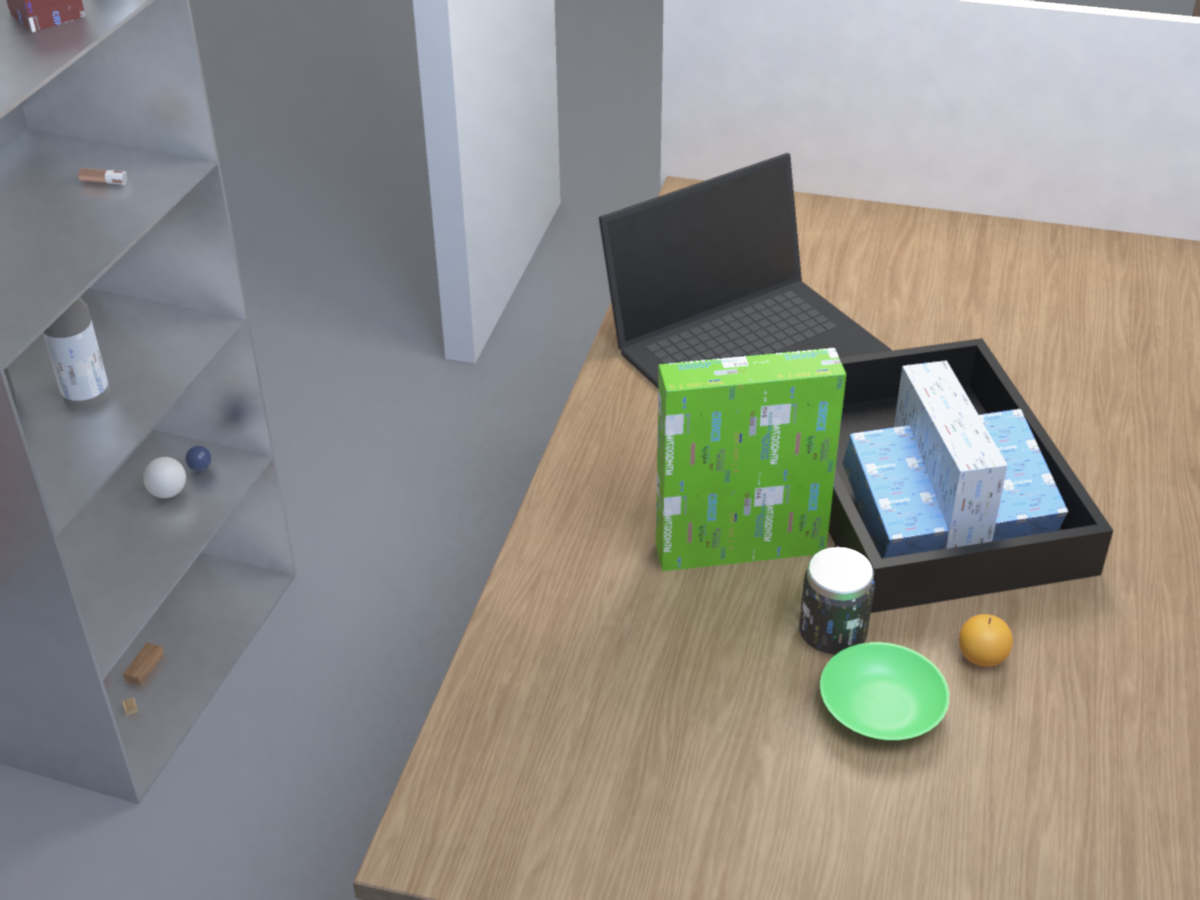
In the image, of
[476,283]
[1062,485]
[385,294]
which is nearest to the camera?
[1062,485]

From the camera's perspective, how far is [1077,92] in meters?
2.384

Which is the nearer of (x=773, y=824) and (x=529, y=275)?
(x=773, y=824)

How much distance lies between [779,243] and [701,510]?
2.061 ft

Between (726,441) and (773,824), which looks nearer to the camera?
(773,824)

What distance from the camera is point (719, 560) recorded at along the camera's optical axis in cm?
192.6

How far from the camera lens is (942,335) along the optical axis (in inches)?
90.45

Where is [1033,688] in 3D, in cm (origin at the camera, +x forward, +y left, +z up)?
(177.4, -49.2, -27.1)

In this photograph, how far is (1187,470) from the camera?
6.760ft

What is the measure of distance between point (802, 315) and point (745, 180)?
21.6 cm

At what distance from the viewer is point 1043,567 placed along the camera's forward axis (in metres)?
1.880

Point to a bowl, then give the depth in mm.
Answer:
(884, 691), 1768 mm

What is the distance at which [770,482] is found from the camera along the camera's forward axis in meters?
1.855

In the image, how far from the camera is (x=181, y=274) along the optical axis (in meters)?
2.434

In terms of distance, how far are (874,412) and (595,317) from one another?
1.347 m

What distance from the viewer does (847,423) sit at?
2.138 m

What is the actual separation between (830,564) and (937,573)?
15.1 cm

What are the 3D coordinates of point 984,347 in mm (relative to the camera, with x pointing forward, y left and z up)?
(2148, -528, 141)
